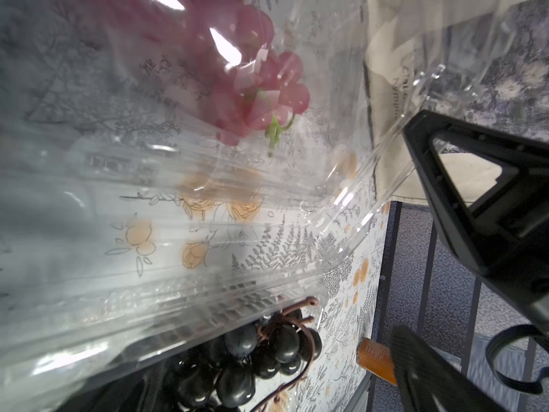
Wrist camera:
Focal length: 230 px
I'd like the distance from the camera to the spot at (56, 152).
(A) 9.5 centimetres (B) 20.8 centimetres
(A) 9.5 centimetres
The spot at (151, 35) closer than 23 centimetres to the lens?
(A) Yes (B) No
(A) Yes
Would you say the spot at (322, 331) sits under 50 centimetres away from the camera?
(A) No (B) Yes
(B) Yes
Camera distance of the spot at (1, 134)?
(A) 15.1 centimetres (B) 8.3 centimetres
(B) 8.3 centimetres
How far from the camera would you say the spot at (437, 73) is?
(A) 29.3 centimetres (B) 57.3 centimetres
(A) 29.3 centimetres
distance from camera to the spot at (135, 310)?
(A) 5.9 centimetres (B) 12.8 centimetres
(B) 12.8 centimetres
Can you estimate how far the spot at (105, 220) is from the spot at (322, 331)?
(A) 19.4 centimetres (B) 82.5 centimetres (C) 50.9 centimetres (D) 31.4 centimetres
(D) 31.4 centimetres
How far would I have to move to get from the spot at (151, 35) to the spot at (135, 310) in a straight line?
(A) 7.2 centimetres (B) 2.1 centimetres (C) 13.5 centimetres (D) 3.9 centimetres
(C) 13.5 centimetres
